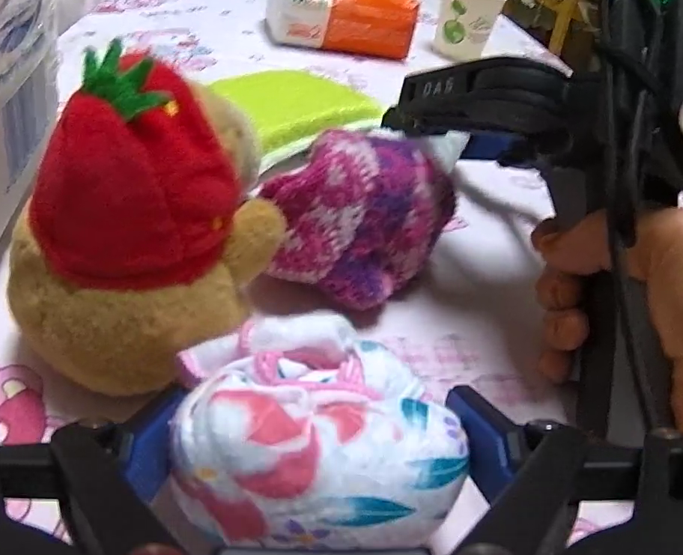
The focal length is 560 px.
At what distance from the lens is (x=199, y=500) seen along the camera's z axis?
0.105 m

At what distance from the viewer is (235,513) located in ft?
0.332

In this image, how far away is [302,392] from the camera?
11.0cm

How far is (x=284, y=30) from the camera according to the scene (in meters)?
0.371

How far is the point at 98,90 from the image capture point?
109 mm

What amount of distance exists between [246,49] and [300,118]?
145mm

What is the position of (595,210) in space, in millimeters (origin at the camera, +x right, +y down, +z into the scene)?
(79, -20, 162)

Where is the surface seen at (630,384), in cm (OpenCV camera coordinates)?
(8.8, 3.3, 15.3)

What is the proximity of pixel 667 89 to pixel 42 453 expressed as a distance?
0.571ft

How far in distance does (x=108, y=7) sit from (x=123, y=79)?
1.209 feet

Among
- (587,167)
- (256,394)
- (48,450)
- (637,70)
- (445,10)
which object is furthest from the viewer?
(445,10)

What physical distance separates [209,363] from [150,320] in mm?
17

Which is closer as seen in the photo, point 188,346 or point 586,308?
point 188,346

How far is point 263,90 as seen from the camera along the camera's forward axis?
0.876 ft

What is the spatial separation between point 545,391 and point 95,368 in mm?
141

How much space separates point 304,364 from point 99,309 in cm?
4.8

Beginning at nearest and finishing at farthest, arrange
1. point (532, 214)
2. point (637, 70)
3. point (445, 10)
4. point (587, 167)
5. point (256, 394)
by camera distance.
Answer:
point (256, 394) → point (637, 70) → point (587, 167) → point (532, 214) → point (445, 10)

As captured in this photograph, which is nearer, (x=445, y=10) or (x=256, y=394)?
(x=256, y=394)

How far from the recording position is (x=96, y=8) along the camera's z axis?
38.7 cm

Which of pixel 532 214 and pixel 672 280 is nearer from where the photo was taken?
pixel 672 280

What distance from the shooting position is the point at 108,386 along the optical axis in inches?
5.09

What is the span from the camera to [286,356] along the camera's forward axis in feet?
0.391

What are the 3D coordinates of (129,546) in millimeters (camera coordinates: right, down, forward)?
(-27, 34, 62)
